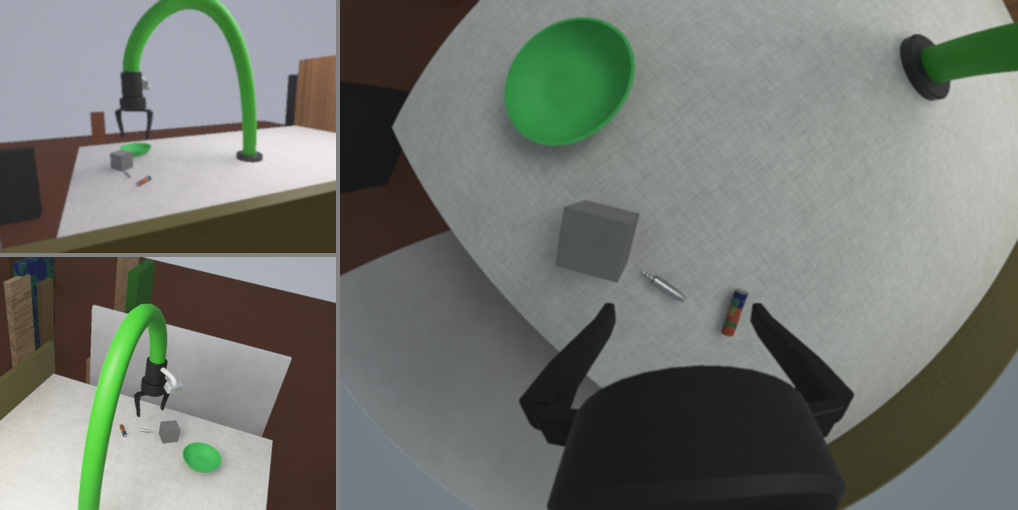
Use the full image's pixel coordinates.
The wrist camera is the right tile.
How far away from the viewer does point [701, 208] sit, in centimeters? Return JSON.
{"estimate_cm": 24.9}

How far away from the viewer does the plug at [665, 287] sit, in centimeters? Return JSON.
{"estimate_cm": 26.1}

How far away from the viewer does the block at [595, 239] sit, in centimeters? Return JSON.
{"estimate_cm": 20.2}

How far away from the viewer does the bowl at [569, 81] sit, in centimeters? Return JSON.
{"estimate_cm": 20.7}

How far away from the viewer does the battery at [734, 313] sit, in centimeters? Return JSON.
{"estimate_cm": 26.6}

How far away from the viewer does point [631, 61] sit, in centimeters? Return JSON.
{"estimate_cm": 18.1}

